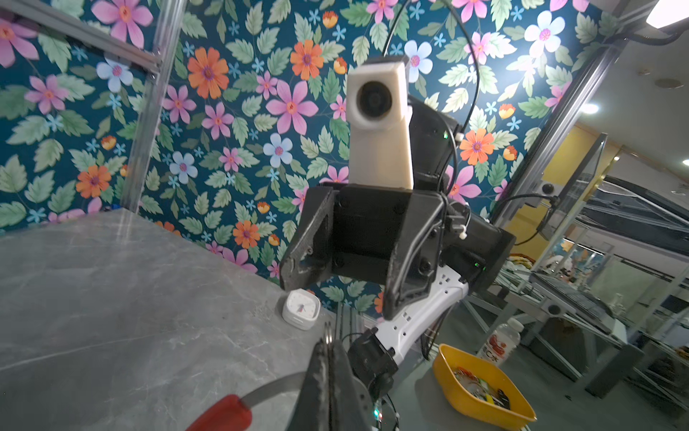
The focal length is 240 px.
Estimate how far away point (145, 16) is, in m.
0.581
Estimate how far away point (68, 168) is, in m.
0.557
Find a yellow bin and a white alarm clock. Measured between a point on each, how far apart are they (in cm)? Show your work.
Yellow bin: pixel (484, 409), depth ≈ 57.3 cm
White alarm clock: pixel (300, 310), depth ≈ 61.9 cm
Gap across the image ≈ 49.1 cm
Depth gap = 61.9 - 57.3 = 4.6 cm
Straight-line distance = √(gap across the image² + depth gap²) = √(49.1² + 4.6²) = 49.3 cm
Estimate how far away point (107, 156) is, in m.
0.636
